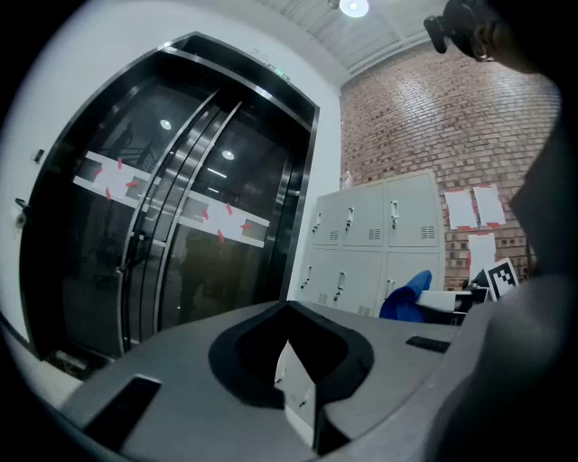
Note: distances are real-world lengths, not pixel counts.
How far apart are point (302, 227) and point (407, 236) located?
72.7 cm

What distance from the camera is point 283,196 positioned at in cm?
106.8

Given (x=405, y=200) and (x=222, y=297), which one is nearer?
(x=405, y=200)

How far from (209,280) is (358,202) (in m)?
1.079

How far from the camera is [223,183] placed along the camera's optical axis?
840 millimetres

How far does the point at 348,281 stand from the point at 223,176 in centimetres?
106.0

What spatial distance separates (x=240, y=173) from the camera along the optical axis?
907 mm

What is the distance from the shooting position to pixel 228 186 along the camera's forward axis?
0.856 meters

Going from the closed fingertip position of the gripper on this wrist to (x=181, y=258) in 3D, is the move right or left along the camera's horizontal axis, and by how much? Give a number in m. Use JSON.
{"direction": "left", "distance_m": 0.639}

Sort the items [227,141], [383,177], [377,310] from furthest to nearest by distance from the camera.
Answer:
[383,177] → [227,141] → [377,310]

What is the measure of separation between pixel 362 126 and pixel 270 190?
1617mm

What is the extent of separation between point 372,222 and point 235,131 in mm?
1188

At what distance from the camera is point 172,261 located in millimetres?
638

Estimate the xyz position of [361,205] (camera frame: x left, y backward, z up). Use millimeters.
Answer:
(-477, -826, 172)

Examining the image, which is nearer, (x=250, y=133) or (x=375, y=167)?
(x=250, y=133)

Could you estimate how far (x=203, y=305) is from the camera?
0.710m

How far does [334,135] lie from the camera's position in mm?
1408

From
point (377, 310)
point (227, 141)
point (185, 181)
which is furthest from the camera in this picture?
point (227, 141)

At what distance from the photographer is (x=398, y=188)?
2.164 feet

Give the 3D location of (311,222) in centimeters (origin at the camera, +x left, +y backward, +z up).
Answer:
(-18.5, -112.7, 7.5)

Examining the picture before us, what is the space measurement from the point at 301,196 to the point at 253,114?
0.881 metres

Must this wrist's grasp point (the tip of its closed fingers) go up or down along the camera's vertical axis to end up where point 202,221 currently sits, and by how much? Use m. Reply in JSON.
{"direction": "up", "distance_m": 0.113}

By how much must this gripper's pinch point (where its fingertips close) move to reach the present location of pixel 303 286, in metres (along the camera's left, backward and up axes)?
(-0.107, -0.893, -0.373)

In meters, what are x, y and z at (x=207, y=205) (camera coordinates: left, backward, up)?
(0.507, -0.765, 0.162)

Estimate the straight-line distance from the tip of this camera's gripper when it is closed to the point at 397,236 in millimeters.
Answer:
768

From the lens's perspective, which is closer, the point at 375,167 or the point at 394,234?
the point at 394,234

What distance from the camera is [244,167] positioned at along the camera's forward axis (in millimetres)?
922
